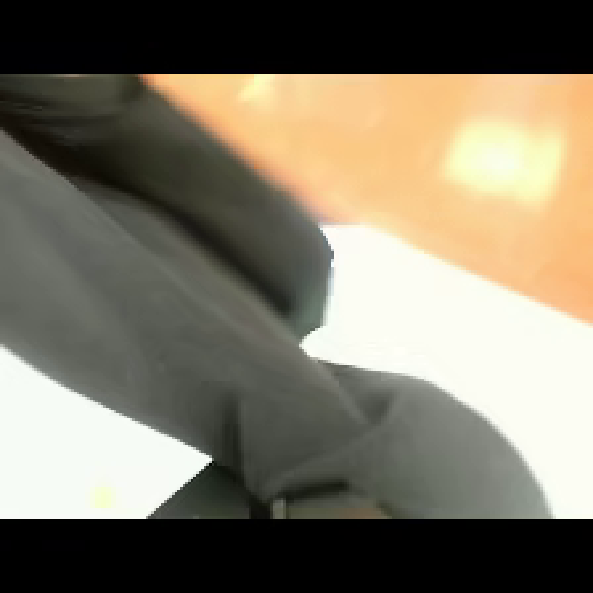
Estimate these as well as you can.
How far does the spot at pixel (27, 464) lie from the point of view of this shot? About 77.0 centimeters
